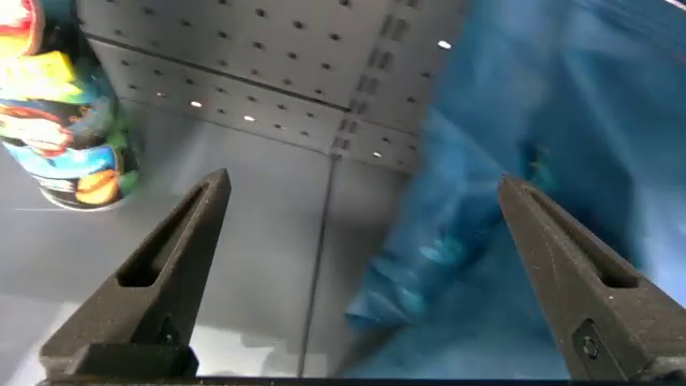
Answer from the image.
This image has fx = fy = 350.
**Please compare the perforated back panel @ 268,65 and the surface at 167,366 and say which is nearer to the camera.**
the surface at 167,366

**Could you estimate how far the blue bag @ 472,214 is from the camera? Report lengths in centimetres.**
~17.5 centimetres

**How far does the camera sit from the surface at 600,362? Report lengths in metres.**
~0.073 metres

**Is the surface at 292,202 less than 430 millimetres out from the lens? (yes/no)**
yes

